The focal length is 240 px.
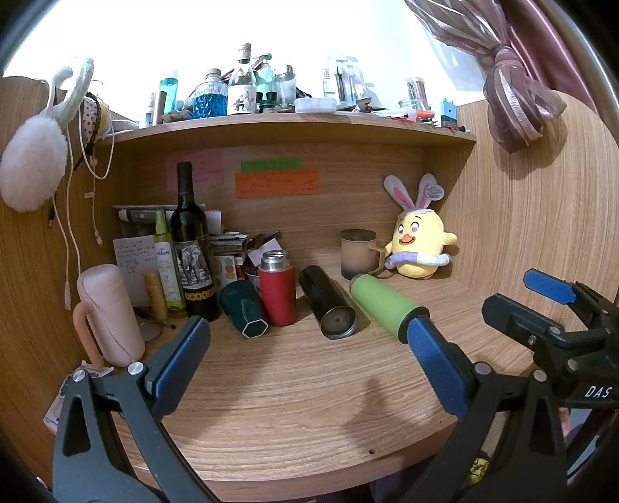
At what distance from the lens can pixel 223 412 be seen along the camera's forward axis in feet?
0.72

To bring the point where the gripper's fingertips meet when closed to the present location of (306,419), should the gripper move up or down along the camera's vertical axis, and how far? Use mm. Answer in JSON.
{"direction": "down", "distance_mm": 151}

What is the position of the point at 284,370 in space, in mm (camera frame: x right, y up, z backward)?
(-34, -163, -300)

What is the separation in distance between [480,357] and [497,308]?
0.882 feet

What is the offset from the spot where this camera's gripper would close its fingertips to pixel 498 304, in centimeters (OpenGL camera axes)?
(10.4, 0.6, 3.3)

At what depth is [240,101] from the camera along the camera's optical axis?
324 mm

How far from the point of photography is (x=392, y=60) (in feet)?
1.71

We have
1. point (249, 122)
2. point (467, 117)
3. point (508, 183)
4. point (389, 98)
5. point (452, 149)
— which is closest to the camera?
point (249, 122)

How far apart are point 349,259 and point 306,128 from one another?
32.0 cm

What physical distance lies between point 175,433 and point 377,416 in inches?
9.08

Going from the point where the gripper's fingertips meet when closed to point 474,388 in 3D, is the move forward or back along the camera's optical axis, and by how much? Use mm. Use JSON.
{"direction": "back", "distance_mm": 74}

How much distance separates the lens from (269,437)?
7.53 inches

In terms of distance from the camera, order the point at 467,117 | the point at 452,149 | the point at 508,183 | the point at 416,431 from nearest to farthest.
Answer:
1. the point at 416,431
2. the point at 508,183
3. the point at 467,117
4. the point at 452,149

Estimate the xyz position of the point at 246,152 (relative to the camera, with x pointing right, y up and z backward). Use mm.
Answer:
(-150, 239, -519)

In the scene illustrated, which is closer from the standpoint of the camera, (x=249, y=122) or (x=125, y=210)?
(x=249, y=122)

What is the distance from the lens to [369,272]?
568mm

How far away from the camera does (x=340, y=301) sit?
1.224ft

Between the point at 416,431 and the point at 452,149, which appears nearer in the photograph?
the point at 416,431

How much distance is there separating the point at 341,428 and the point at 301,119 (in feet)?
1.37

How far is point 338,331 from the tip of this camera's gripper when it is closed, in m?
0.26

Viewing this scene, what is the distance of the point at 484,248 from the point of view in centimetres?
43.4

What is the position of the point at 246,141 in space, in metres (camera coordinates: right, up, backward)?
(-0.134, 0.238, -0.457)

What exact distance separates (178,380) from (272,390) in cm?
22.9

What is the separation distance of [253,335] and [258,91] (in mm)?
476

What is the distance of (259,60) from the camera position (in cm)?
40.2

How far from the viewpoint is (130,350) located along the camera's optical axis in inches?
10.18

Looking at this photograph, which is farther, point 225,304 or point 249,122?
point 225,304
